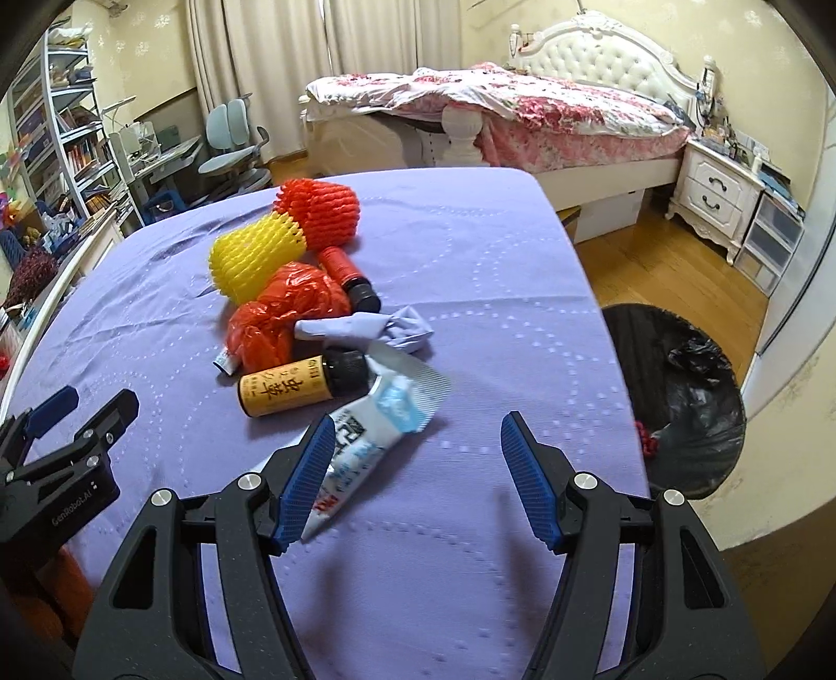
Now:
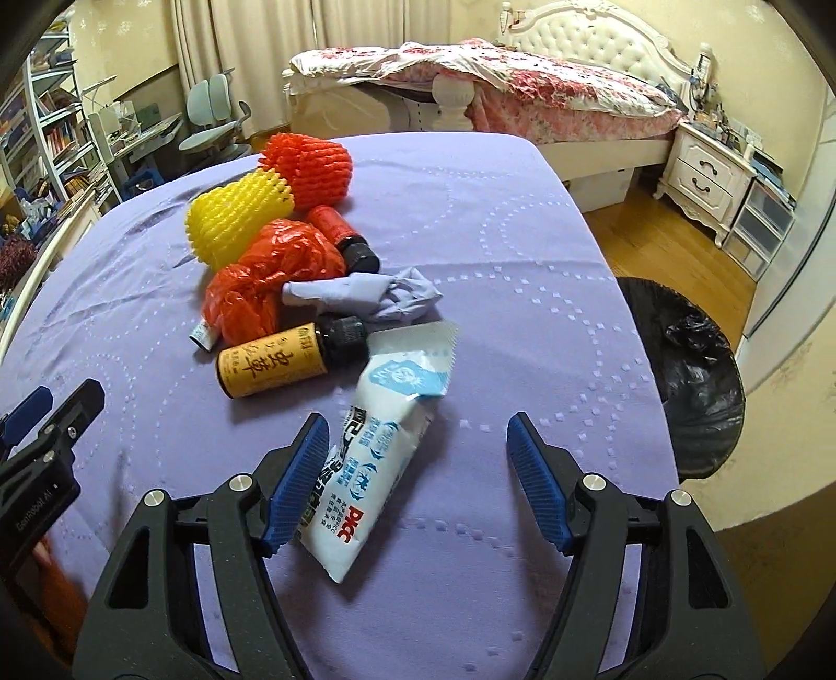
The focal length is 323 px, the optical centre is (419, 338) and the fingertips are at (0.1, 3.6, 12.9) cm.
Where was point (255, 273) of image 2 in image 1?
[271, 311]
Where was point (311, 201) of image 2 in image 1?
[321, 241]
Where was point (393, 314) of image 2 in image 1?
[389, 348]
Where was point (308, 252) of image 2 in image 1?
[317, 294]
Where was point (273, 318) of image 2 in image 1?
[286, 350]
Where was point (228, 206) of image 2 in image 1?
[247, 247]
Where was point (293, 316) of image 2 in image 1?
[304, 349]
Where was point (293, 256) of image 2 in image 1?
[304, 297]
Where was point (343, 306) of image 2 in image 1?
[346, 342]
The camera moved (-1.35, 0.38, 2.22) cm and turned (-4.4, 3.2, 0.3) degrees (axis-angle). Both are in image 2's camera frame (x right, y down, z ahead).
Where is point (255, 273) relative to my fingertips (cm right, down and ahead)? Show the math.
In image 1: (271, 311)
Lens distortion: too large to triangulate
Depth by eye ≈ 14.0 cm
Right of the camera ≈ -7.9 cm
Down from the camera ≈ -3.1 cm
Offset = (right, down, depth) - fingertips = (-7.9, -3.1, 14.0) - (0.1, 3.6, 12.9) = (-8.0, -6.7, 1.1) cm
If I closed now, would that point be between the fingertips? no
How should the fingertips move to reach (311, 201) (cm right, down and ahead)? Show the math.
In image 1: (321, 241)
Lens distortion: too large to triangulate
Depth by eye ≈ 20.5 cm
Right of the camera ≈ -7.7 cm
Down from the camera ≈ -9.7 cm
Offset = (right, down, depth) - fingertips = (-7.7, -9.7, 20.5) - (0.1, 3.6, 12.9) = (-7.8, -13.3, 7.6) cm
If I closed now, would that point be between the fingertips? no
